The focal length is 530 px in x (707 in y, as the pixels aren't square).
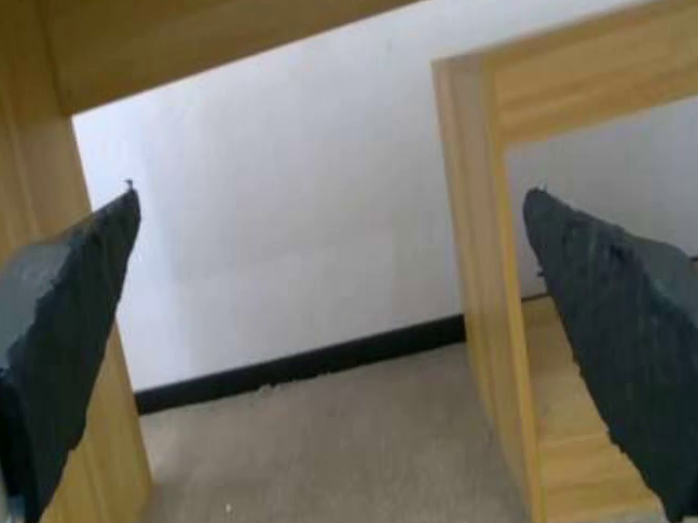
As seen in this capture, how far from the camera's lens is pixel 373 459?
930 millimetres

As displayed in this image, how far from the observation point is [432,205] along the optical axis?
1119 mm

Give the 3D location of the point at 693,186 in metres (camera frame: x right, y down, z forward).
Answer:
(0.669, -0.113, 1.089)

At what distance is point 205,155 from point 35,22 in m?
0.42

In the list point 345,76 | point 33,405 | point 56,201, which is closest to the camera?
point 33,405

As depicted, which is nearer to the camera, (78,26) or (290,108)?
(78,26)

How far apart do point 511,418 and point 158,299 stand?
31.60 inches

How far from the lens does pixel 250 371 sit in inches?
47.89

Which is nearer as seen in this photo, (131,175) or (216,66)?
(216,66)

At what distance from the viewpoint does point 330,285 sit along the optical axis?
1.17m

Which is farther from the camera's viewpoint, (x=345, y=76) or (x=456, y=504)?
(x=345, y=76)

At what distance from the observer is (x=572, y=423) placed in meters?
0.73

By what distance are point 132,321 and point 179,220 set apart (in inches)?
9.07

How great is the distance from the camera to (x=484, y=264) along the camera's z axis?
736 millimetres

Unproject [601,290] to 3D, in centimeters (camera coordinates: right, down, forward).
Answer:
(4.9, 0.4, 10.9)

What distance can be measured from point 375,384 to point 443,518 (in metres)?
0.36

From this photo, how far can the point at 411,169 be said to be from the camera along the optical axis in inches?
43.50

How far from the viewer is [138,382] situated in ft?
4.06

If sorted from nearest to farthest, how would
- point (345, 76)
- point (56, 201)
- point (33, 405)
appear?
point (33, 405) < point (56, 201) < point (345, 76)

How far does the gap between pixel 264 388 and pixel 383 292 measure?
32.6 cm

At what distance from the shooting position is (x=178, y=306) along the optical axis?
1.19 metres

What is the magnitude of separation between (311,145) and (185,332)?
45.1 cm

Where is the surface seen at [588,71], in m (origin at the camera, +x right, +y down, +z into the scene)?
(0.254, -0.154, 0.579)
